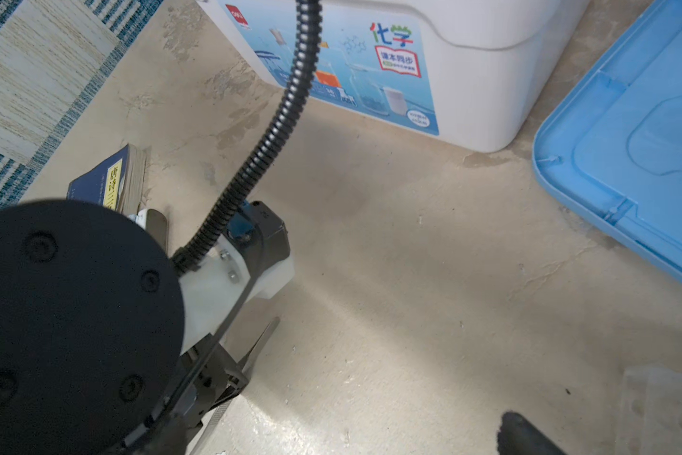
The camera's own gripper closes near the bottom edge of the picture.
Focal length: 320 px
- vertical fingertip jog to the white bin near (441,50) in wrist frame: up by 3.9 inches
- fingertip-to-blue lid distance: 10.2 inches
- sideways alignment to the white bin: right by 2.1 inches
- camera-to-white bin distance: 6.7 inches
